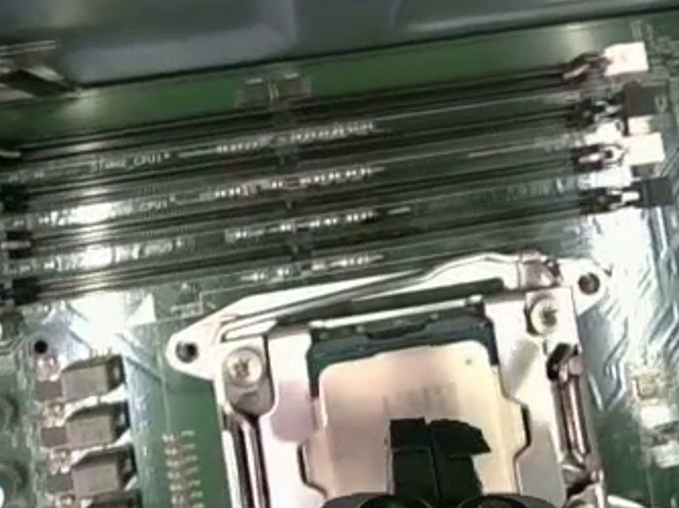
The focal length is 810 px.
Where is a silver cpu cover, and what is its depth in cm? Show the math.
Position in the image: (468, 340)
Edge pixels: (217, 405), (584, 382)
Size in the image = sqrt((584 - 217)**2 + (405 - 382)**2) = 368 px
Physical size ~ 8.3 cm
Depth = focal length * physical size / size in the image = 810 * 8.3 / 368 = 18.3 cm
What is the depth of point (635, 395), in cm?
19.0
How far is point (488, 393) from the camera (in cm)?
18.0
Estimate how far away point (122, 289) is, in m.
0.182
